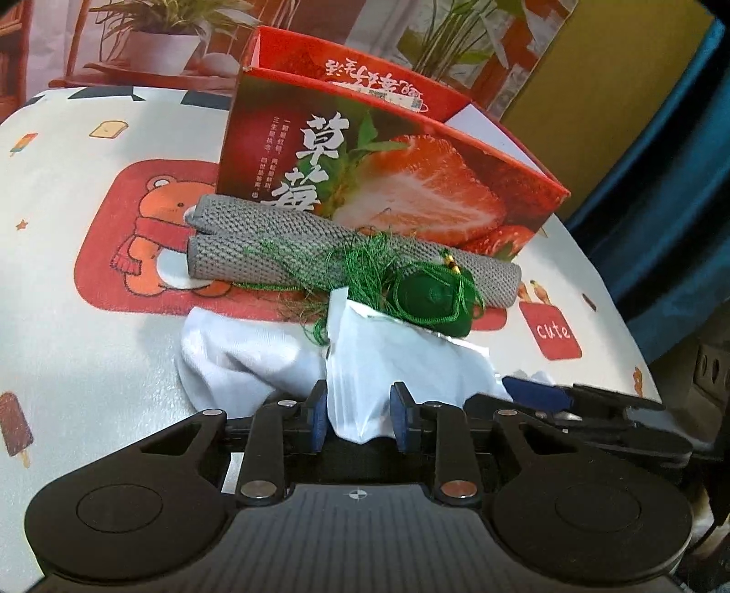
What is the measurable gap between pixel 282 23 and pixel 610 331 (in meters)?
0.757

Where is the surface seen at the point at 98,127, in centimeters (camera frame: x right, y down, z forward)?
(-29.7, -20.5, 26.2)

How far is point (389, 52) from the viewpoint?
0.516m

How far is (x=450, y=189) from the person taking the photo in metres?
0.254

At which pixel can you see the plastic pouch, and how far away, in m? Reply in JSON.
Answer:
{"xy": [402, 361], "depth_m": 0.199}

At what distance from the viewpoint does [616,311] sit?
1.627 feet

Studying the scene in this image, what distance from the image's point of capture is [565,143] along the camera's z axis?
2.057ft

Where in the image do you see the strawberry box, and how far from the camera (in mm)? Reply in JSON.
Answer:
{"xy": [388, 183], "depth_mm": 239}

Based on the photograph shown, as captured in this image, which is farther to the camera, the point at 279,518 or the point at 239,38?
the point at 239,38

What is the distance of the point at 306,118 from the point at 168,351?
0.530 ft

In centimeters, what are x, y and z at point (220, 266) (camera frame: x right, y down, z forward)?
(-8.4, -2.5, 19.4)

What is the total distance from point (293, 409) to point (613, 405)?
0.728 ft

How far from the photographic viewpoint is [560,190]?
0.272 metres

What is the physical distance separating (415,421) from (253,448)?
2.02 inches

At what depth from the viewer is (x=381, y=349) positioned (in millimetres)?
198

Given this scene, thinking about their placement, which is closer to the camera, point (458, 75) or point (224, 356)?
point (224, 356)

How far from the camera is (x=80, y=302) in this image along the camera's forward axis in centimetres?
16.3

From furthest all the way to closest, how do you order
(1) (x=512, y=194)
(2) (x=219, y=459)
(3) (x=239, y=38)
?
(3) (x=239, y=38)
(1) (x=512, y=194)
(2) (x=219, y=459)

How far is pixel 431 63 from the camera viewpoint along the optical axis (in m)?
0.539
